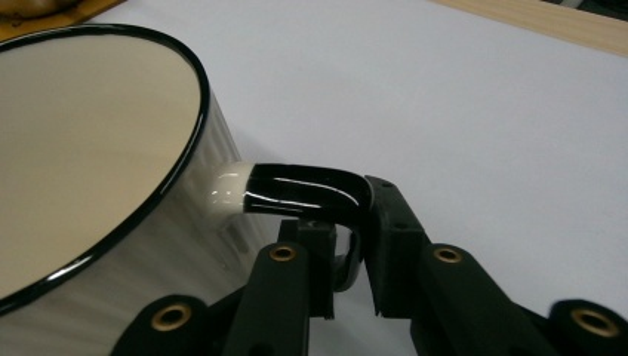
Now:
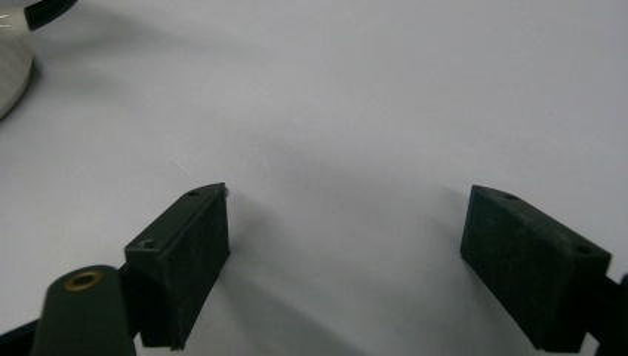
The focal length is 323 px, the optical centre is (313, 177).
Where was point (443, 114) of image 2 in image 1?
[607, 237]
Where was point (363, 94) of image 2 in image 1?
[527, 206]
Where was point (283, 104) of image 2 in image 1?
[456, 206]
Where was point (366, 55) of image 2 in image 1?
[526, 167]
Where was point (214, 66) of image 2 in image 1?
[393, 162]
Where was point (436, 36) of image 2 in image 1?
[593, 154]
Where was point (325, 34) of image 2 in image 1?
[486, 142]
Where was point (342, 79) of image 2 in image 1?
[506, 189]
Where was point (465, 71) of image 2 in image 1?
[627, 195]
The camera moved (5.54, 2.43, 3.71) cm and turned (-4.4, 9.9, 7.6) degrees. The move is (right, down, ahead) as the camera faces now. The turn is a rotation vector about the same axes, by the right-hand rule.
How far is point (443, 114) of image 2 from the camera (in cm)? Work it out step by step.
Same point in image 1: (607, 237)
Lens distortion: small
With the camera's turn undone = (607, 237) rotated by (4.4, -9.9, -7.6) degrees = (520, 175)
Disparity in x = 520 - 443 = 77 px
Pixels from centre = 520 - 313 = 207 px
Depth = (focal length · move right - pixels from centre · move ahead) / disparity = (323 · 5.54 - 207 · 3.71) / 77 = (1789.42 - 767.97) / 77 = 1021.45 / 77 = 13.3 cm
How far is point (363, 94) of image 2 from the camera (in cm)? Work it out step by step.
Same point in image 1: (527, 206)
Lens distortion: small
With the camera's turn undone = (527, 206) rotated by (4.4, -9.9, -7.6) degrees = (454, 157)
Disparity in x = 454 - 363 = 91 px
Pixels from centre = 454 - 313 = 141 px
Depth = (focal length · move right - pixels from centre · move ahead) / disparity = (323 · 5.54 - 141 · 3.71) / 91 = (1789.42 - 523.11) / 91 = 1266.31 / 91 = 13.9 cm
